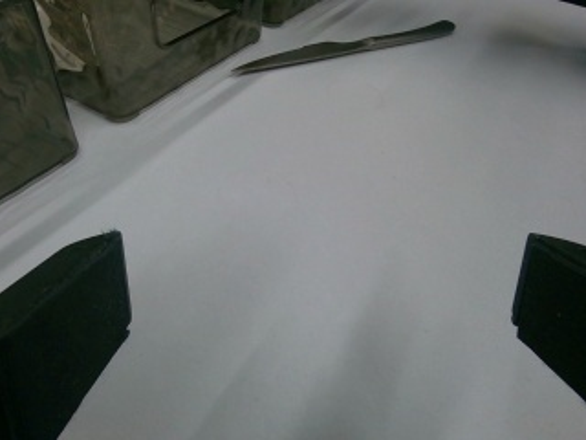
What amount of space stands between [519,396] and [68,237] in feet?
0.629

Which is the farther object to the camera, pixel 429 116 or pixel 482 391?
pixel 429 116

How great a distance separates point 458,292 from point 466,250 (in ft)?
0.086

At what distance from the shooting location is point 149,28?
0.677 feet

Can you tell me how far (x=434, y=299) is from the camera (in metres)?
0.172

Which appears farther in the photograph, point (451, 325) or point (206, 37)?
point (206, 37)

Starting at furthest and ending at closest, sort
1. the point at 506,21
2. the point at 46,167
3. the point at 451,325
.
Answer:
the point at 506,21
the point at 46,167
the point at 451,325

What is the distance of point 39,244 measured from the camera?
16.6 centimetres

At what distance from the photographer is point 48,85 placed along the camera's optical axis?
170mm

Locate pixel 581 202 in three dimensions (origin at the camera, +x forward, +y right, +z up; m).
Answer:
(0.228, 0.164, 0.010)

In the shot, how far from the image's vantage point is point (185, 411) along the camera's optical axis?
5.14 inches

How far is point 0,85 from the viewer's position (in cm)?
15.2

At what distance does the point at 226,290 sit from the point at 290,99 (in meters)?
0.149

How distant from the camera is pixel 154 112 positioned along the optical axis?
9.26 inches

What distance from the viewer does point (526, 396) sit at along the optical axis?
0.486 ft

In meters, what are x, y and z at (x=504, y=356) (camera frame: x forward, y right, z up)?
(0.158, 0.084, -0.054)

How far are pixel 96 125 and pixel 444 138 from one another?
8.25 inches

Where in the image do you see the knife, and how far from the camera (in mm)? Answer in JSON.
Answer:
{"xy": [347, 44], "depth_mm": 316}
